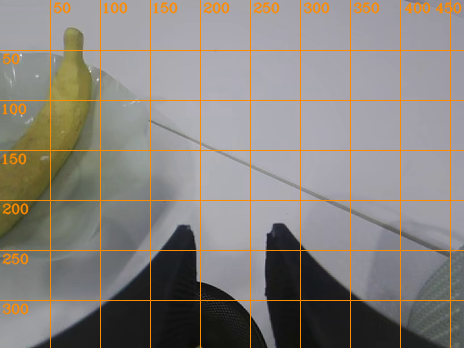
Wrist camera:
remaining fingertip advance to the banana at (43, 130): 20.0 cm
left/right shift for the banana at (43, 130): left by 15.9 cm
